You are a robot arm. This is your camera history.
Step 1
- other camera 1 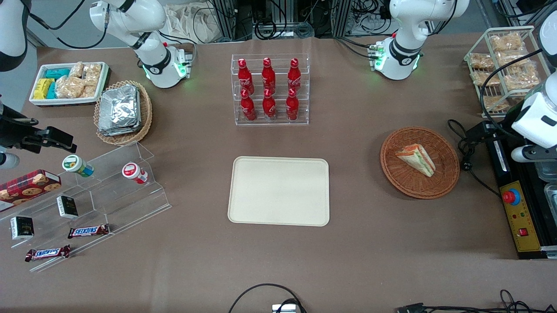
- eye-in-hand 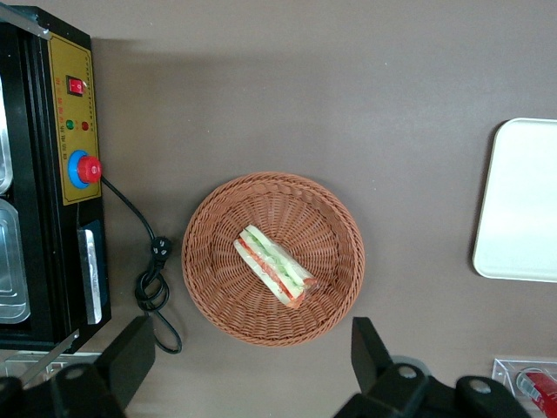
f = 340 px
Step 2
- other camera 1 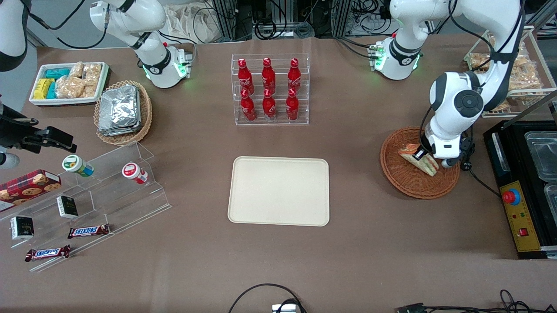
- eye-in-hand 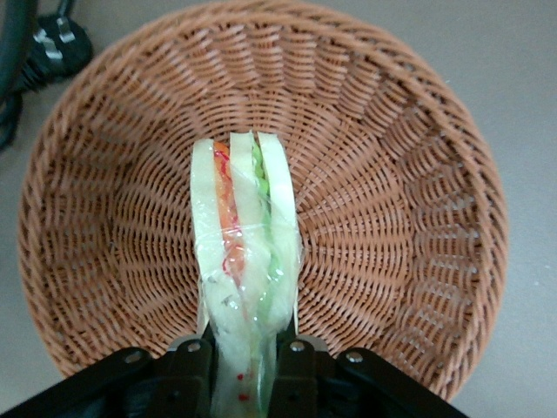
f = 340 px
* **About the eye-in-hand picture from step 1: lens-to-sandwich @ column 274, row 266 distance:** 49.8 cm.
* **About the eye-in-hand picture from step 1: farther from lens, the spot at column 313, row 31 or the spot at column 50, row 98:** The spot at column 313, row 31.
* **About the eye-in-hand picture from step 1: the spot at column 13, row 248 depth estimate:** 48.3 cm.
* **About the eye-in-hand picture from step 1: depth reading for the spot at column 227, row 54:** 53.1 cm.
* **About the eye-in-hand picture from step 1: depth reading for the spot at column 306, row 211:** 55.8 cm.
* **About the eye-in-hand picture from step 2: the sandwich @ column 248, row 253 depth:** 14.9 cm.
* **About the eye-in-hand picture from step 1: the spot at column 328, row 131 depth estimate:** 54.7 cm.
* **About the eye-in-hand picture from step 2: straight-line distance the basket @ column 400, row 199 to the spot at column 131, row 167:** 19.1 cm.
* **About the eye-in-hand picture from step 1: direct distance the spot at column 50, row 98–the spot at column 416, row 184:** 55.0 cm.
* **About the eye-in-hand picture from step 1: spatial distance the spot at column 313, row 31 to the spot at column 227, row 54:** 13.9 cm.
